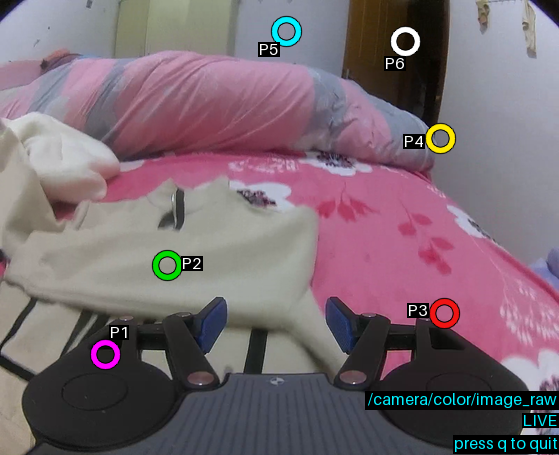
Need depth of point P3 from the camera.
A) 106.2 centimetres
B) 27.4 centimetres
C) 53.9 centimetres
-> B) 27.4 centimetres
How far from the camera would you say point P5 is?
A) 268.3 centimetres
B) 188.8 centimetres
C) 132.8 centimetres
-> B) 188.8 centimetres
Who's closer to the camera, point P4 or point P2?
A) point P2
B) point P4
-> A) point P2
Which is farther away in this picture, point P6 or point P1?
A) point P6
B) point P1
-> A) point P6
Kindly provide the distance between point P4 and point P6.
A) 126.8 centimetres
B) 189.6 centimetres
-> A) 126.8 centimetres
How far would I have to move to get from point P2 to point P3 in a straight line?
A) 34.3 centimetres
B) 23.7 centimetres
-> A) 34.3 centimetres
